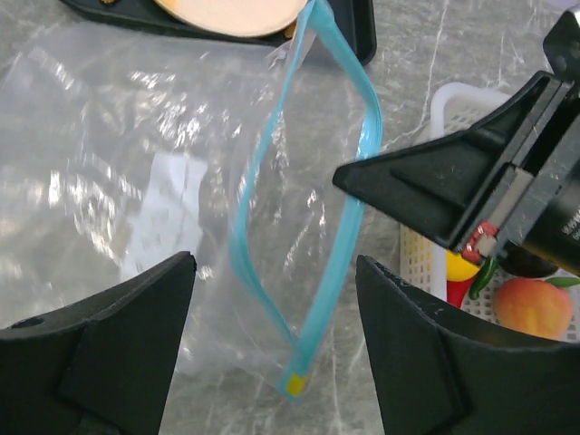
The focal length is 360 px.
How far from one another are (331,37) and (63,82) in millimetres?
259

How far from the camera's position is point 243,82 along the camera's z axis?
0.380 meters

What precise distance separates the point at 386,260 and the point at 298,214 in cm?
11.4

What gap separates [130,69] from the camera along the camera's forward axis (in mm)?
342

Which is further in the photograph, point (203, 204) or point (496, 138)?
point (203, 204)

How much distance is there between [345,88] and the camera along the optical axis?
42.5 centimetres

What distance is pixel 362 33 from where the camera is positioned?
438 millimetres

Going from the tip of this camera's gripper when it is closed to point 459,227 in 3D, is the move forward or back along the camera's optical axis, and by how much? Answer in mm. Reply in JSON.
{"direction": "forward", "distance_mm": 32}

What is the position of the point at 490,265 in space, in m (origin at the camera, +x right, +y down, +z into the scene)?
(0.234, 0.054, 0.408)

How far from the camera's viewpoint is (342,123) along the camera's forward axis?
1.353 feet

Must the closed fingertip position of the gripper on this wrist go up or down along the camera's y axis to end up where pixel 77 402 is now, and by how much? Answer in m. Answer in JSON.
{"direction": "down", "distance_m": 0.018}

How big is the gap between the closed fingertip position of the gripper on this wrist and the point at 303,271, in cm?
21.5

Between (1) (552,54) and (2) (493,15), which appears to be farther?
(2) (493,15)

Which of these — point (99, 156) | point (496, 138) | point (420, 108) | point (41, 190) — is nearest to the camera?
point (496, 138)

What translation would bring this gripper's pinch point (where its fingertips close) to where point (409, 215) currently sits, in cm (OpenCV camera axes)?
(7.4, -2.0, 5.2)

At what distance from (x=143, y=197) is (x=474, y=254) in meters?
0.272

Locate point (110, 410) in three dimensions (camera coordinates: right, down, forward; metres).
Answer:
(-0.041, 0.044, 0.081)

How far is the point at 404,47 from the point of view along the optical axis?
1.549 feet

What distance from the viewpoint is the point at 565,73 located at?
0.683 feet

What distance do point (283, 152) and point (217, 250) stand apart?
0.413 feet

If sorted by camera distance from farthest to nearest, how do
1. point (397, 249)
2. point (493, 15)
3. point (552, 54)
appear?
point (493, 15) > point (397, 249) > point (552, 54)

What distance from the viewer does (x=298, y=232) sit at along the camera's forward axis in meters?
0.367

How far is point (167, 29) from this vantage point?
13.88 inches

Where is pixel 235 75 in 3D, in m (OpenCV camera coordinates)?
(-0.057, -0.154, 0.378)

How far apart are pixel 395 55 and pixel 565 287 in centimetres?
34.3

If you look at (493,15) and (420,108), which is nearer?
(420,108)

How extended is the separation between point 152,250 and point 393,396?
26.9 cm
